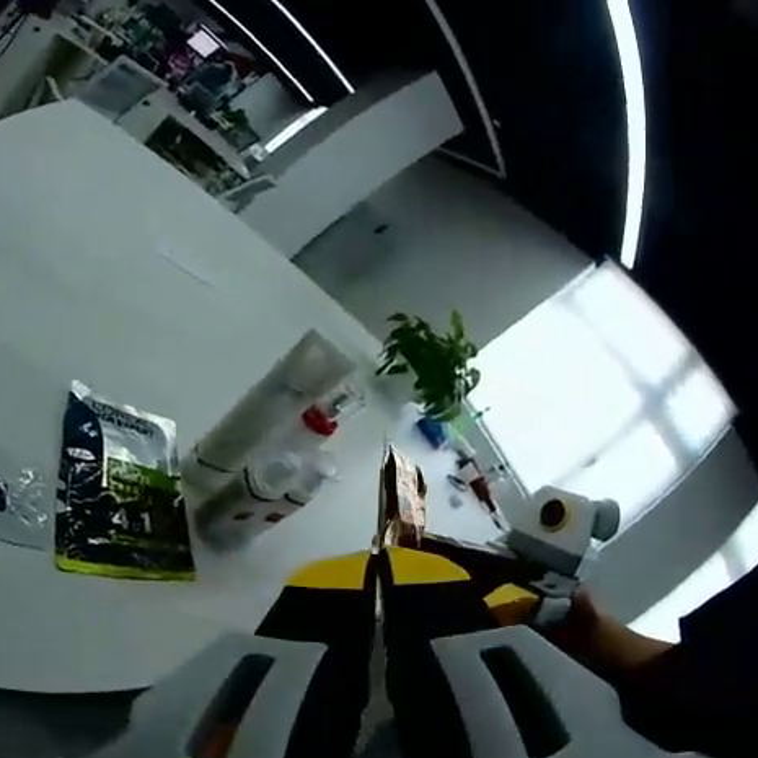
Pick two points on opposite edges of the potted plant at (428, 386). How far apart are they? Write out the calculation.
Actual span ≈ 33.6 cm
Edges: (427, 324), (430, 420)
Apparent span = √((430 − 427)² + (420 − 324)²) = 96 px
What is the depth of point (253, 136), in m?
2.88
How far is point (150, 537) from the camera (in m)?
0.21
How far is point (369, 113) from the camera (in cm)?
221.2
